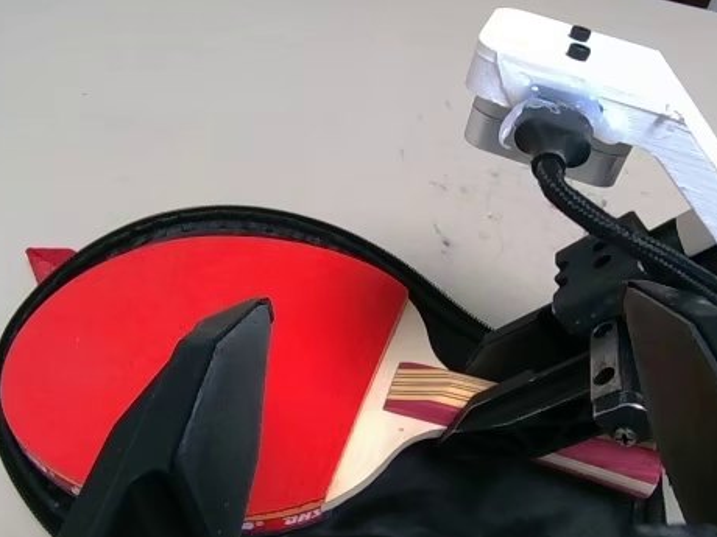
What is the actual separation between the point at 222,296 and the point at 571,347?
6.01 inches

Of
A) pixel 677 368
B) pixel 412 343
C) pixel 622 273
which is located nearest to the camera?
pixel 677 368

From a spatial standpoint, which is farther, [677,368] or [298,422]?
[298,422]

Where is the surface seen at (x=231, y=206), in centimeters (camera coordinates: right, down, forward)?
(-6.6, -3.2, 33.0)

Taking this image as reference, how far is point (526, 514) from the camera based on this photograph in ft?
0.71

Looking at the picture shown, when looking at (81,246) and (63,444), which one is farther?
(81,246)

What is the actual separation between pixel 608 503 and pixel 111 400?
192 millimetres

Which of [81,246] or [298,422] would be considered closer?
[298,422]

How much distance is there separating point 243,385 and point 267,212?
8.96 inches

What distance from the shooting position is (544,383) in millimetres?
191

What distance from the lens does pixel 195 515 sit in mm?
83

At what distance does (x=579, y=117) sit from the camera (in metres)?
0.15

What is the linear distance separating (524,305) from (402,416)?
115 mm

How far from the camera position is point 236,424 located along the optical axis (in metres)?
0.10

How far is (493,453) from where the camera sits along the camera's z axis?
208 millimetres

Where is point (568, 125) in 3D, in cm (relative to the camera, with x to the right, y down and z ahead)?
(5.2, -3.5, 14.9)

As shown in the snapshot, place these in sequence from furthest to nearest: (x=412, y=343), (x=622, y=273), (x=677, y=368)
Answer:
1. (x=412, y=343)
2. (x=622, y=273)
3. (x=677, y=368)

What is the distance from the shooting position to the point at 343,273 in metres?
0.29

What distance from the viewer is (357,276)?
0.29 metres

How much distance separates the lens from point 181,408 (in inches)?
3.45

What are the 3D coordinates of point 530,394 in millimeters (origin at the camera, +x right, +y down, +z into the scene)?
(56, 41, 194)

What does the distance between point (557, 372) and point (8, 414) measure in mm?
200
